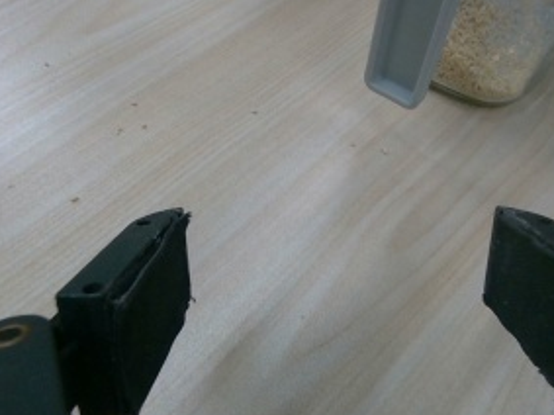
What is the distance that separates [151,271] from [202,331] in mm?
60

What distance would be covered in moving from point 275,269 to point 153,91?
0.099 meters

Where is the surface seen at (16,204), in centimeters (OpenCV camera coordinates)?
(-9.3, -0.1, 15.8)

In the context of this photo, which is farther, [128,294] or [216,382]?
[216,382]

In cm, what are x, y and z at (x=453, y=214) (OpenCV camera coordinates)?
(6.3, 0.2, 14.8)

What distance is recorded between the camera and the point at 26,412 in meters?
0.051

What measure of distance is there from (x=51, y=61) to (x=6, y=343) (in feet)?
0.565

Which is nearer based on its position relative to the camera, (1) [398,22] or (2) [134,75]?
(1) [398,22]

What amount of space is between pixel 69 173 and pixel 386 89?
0.397ft

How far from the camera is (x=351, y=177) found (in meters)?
0.158

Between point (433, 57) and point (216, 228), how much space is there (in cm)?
9.0

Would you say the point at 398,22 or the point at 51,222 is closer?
the point at 398,22

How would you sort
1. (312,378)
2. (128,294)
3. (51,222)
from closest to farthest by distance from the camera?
(128,294), (312,378), (51,222)

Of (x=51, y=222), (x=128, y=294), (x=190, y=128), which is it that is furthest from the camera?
(x=190, y=128)

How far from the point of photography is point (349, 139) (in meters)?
0.168

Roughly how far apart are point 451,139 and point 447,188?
2.4 cm

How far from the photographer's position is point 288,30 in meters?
0.205

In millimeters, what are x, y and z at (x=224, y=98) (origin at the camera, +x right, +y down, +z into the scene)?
(-22, -46, 182)

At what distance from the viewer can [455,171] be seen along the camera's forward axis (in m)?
0.158

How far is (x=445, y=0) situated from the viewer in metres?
0.113

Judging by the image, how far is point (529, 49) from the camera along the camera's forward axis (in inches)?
5.95

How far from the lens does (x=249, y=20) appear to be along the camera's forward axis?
210 mm

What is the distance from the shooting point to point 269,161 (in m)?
0.164
